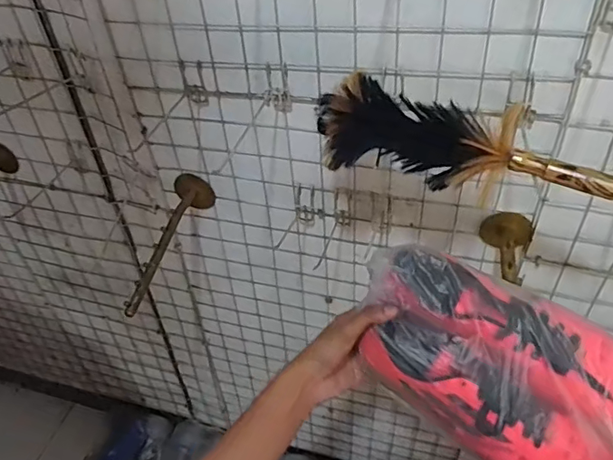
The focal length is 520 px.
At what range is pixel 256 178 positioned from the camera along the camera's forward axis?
2.755 feet

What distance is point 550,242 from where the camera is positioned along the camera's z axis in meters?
0.770

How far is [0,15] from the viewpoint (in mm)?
748

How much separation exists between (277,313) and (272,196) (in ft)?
1.039

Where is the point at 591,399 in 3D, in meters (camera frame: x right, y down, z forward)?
(0.250, 0.149, 0.482)

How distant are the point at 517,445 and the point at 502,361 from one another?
79 mm

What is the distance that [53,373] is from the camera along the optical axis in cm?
166.3

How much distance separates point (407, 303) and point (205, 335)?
0.800 metres

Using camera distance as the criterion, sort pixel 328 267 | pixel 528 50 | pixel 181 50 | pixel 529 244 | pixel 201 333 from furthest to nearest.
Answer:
pixel 201 333 → pixel 328 267 → pixel 529 244 → pixel 181 50 → pixel 528 50

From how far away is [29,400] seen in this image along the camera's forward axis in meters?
1.728

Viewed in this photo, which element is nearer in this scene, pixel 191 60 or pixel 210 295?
pixel 191 60

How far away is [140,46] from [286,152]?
258mm

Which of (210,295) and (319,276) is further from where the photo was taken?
(210,295)

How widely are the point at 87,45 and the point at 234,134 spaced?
240mm

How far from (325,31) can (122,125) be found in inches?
14.18

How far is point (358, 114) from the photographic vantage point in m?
0.558

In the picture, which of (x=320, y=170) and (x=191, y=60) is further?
(x=320, y=170)

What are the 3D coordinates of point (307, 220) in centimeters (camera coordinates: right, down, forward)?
(0.0, -1.6, 86.4)

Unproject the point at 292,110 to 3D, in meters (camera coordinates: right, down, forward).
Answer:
(-0.020, -0.168, 0.732)

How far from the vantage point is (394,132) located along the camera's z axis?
1.870 feet

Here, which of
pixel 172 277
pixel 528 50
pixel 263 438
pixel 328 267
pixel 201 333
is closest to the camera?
pixel 263 438

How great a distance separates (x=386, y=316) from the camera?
0.499 m

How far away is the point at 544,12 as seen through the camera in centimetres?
56.1
